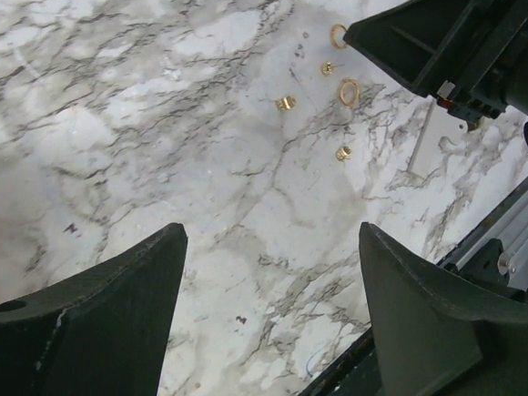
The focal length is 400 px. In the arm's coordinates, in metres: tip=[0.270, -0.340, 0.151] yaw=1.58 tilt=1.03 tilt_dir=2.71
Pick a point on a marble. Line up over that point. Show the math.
Marble: at (97, 68)
Going straight down, the gripper lands at: (157, 214)
Error right in the picture ~ -0.037 m
Error up in the picture ~ 0.088 m
Picture right, in the arm's axes = (cos(yaw), sin(yaw)) = (cos(1.58), sin(1.58)) = (-0.009, 1.000)
Picture up, in the arm's axes = (-sin(yaw), cos(yaw)) = (-1.000, -0.009)
Move = error right * picture right + error up * picture up = -0.037 * (-0.009, 1.000) + 0.088 * (-1.000, -0.009) = (-0.088, -0.038) m
New position = tip + move = (0.270, -0.340) + (-0.088, -0.038) = (0.182, -0.378) m
Distance to move = sqrt((-0.088)**2 + (-0.038)**2) = 0.096 m
Lined up before moving (within 0.02 m)? 0.096 >= 0.02, so no
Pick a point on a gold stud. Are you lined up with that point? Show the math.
Gold stud: at (344, 152)
Going straight down, the gripper lands at: (157, 214)
Error right in the picture ~ 0.160 m
Error up in the picture ~ 0.048 m
Picture right, in the arm's axes = (cos(yaw), sin(yaw)) = (cos(1.58), sin(1.58)) = (-0.009, 1.000)
Picture up, in the arm's axes = (-sin(yaw), cos(yaw)) = (-1.000, -0.009)
Move = error right * picture right + error up * picture up = 0.160 * (-0.009, 1.000) + 0.048 * (-1.000, -0.009) = (-0.049, 0.160) m
New position = tip + move = (0.270, -0.340) + (-0.049, 0.160) = (0.221, -0.180) m
Distance to move = sqrt((-0.049)**2 + 0.160**2) = 0.167 m
Lined up (within 0.02 m)? 0.167 >= 0.02, so no
